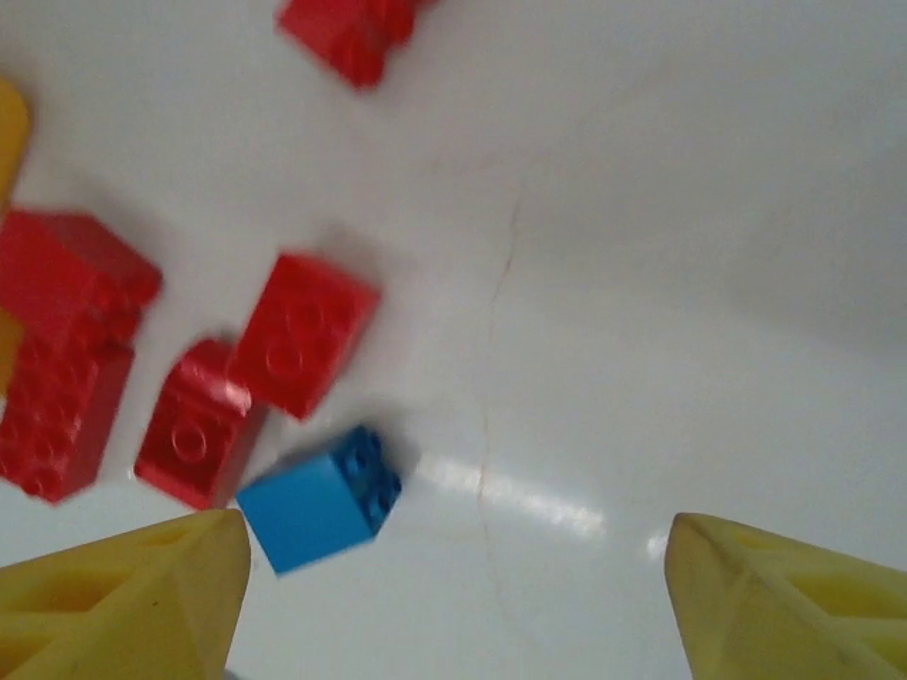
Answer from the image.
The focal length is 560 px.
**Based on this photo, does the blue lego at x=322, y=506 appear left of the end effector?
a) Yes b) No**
a)

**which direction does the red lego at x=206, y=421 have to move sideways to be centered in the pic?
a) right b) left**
a)

